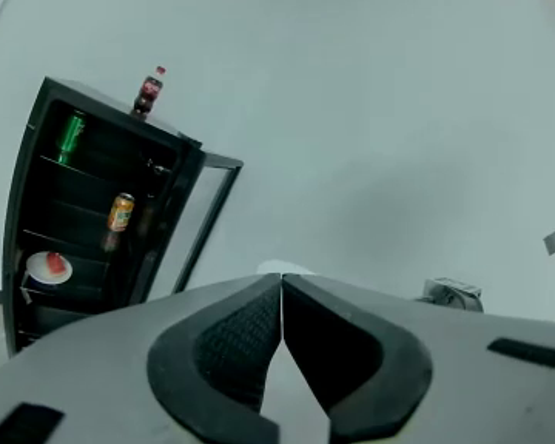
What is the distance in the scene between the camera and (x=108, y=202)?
68.7 cm

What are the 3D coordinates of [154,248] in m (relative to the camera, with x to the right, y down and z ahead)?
(-0.305, 0.078, 0.558)

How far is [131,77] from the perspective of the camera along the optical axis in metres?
0.60

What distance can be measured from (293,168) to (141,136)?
49.6 cm

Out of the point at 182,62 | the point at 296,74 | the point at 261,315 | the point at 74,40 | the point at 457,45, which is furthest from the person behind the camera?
the point at 296,74

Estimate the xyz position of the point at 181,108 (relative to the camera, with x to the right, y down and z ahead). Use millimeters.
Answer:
(-380, -427, 787)

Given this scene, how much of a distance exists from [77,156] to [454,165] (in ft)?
3.41

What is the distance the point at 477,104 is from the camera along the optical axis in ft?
1.63

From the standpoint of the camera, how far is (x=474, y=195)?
1.711ft

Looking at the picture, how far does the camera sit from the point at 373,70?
642mm

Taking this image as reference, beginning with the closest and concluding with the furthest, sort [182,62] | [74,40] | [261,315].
1. [261,315]
2. [74,40]
3. [182,62]

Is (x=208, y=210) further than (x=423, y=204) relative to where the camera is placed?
Yes

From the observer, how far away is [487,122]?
0.49m

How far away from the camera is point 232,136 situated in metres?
0.92

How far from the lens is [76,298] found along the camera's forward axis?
28.81 inches

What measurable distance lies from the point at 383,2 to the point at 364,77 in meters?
0.37

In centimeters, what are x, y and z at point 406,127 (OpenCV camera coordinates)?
(39.2, -26.8, 60.7)

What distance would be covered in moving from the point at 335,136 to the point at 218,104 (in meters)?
0.53

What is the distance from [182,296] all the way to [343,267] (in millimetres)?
664

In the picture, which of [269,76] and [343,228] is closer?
[343,228]

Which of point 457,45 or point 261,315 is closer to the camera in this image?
point 261,315

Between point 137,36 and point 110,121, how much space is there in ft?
1.42

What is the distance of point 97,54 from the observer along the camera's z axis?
19.41 inches
